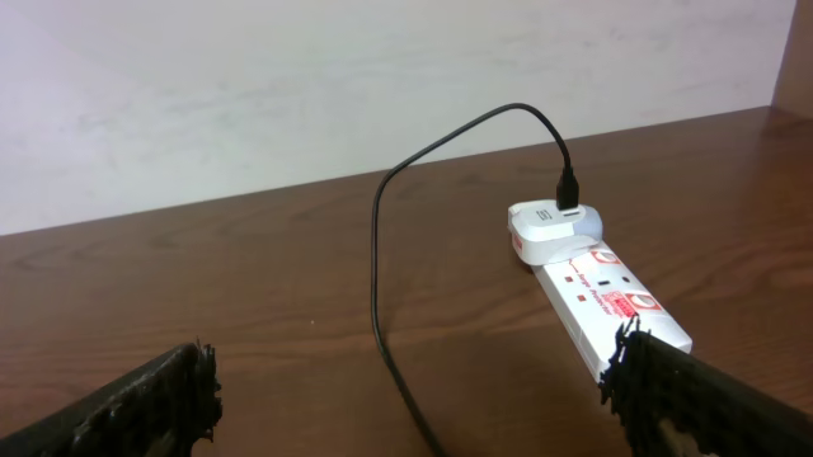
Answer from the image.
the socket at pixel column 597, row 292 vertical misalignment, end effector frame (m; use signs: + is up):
-0.100
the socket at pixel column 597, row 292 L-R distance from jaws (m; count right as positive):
+0.143
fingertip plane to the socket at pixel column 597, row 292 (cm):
18.6
